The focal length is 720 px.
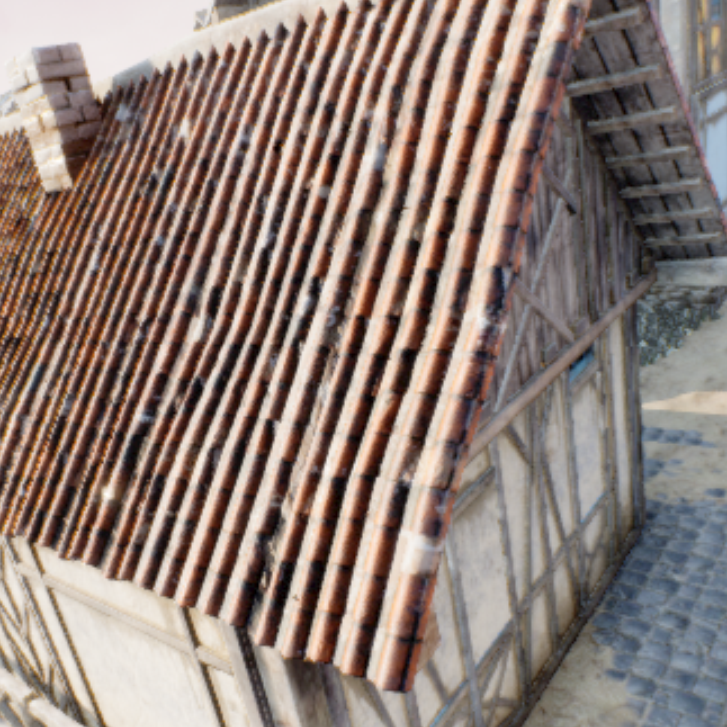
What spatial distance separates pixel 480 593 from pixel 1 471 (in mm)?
3872

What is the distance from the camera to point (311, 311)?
419cm

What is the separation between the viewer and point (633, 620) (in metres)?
7.51

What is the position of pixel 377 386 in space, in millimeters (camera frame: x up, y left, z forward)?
(-125, -42, 3769)

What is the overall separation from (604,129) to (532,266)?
4.39 ft

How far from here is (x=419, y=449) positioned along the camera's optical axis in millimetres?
3454

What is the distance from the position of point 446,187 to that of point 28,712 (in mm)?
5743

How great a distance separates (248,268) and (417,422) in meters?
1.80

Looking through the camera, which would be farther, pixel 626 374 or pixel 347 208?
pixel 626 374

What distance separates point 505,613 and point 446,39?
4.31 metres

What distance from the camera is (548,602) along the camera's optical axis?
22.4 feet

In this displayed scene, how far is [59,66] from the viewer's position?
6350 mm

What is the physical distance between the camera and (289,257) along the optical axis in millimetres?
4508

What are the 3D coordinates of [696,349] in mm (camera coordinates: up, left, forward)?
(167, -5583, 13722)

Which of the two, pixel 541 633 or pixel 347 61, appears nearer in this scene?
pixel 347 61

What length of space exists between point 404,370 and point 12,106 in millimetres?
27753

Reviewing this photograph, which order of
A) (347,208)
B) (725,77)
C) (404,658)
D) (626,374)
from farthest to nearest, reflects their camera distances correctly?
1. (725,77)
2. (626,374)
3. (347,208)
4. (404,658)

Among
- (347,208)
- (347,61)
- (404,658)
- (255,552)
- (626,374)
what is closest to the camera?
(404,658)

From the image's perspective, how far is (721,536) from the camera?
8605 millimetres

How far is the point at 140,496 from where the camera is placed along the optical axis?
4347 millimetres

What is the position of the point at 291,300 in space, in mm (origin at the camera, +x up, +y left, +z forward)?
(366, 455, 4308)

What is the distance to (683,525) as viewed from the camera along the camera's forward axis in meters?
8.90

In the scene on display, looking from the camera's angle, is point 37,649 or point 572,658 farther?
point 572,658
